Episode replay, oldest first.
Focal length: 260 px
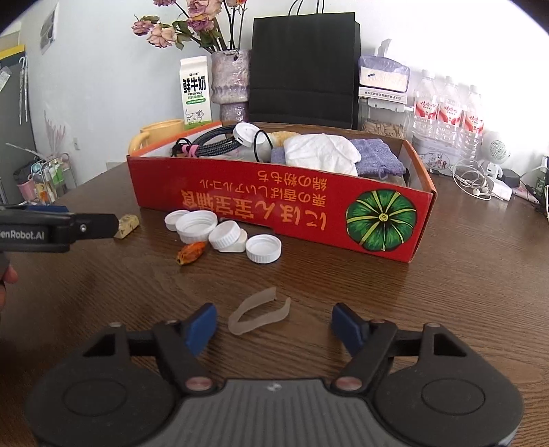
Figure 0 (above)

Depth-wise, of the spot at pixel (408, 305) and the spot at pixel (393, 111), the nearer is the spot at pixel (408, 305).
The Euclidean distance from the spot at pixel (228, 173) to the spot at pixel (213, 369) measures 0.164 meters.
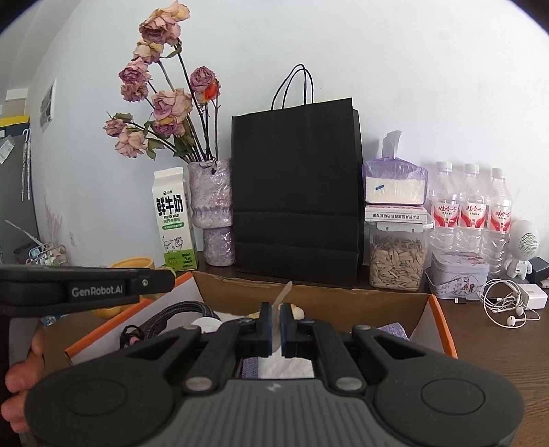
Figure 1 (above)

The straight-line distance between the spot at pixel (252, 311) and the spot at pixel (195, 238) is 0.352 meters.
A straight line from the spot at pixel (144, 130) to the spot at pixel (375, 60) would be 0.528 meters long.
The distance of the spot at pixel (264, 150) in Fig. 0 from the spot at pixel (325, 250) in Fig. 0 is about 0.168 meters.
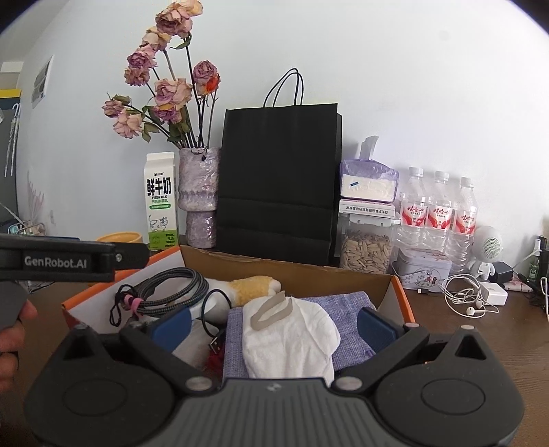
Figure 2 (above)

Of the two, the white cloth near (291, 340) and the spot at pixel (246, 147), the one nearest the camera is the white cloth near (291, 340).
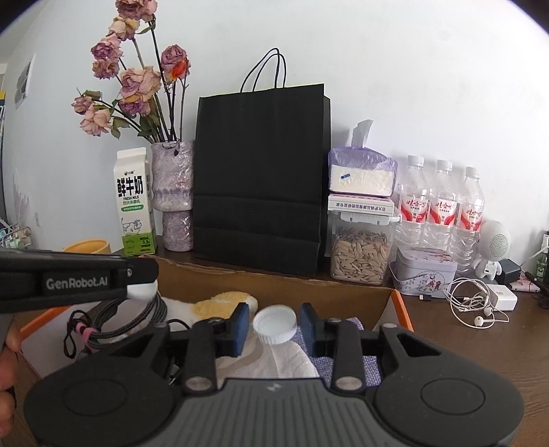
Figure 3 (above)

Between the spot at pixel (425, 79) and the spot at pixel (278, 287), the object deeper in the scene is the spot at pixel (425, 79).
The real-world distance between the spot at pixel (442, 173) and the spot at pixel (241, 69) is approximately 0.482 meters.
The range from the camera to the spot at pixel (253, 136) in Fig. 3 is 0.416 meters.
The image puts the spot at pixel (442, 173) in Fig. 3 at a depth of 0.399 meters.
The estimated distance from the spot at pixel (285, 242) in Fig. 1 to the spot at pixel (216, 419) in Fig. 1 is 0.449 meters.
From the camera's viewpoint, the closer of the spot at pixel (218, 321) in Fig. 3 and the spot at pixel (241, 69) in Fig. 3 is the spot at pixel (218, 321) in Fig. 3.
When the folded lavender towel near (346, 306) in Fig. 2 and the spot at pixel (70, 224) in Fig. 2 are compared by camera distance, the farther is the spot at pixel (70, 224) in Fig. 2.
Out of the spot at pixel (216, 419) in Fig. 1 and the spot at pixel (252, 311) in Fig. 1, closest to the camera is the spot at pixel (216, 419) in Fig. 1.
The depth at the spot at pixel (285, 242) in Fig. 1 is 0.488 meters.
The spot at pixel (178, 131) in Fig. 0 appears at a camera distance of 0.441 meters.
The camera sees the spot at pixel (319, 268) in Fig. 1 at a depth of 0.468 meters.
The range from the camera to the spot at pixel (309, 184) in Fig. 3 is 0.398 meters.
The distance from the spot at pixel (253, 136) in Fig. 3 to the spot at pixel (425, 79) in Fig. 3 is 0.376 meters.
